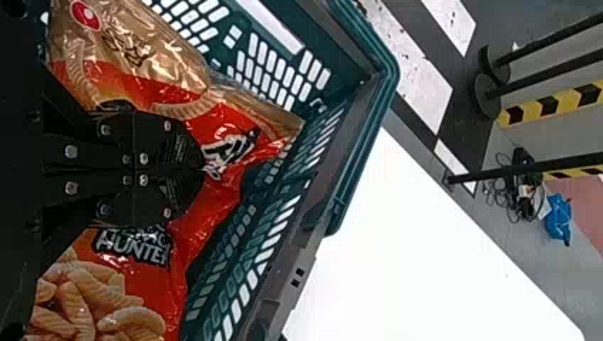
Along the camera's viewing axis, the surface at (472, 71) is 2.11 m out.
Between the surface at (565, 68) and the surface at (477, 269), the one that lies farther from the camera is the surface at (565, 68).
In camera coordinates, the surface at (575, 56) has a depth of 2.17 m.
